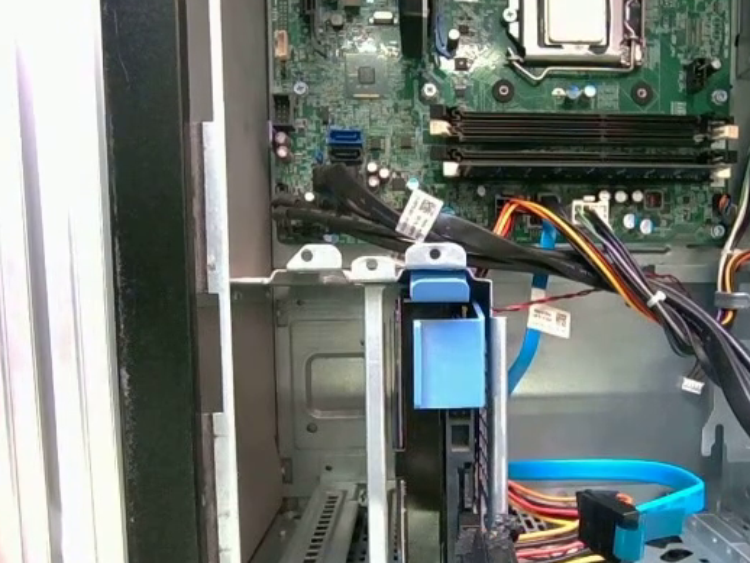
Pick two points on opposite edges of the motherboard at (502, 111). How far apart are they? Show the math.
Physical size ≈ 24.1 cm
Opposite edges: (272, 111), (729, 111)
Apparent size = 729 - 272 = 457 px
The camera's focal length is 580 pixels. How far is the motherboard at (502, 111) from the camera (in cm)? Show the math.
Distance = focal length × physical size / apparent size = 580 × 24.1 / 457 = 30.6 cm
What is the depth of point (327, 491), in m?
0.311
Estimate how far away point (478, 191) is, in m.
0.293
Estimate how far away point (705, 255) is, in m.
0.323
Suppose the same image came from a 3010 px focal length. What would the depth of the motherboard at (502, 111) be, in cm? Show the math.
Distance = focal length × physical size / apparent size = 3010 × 24.1 / 457 = 158.7 cm
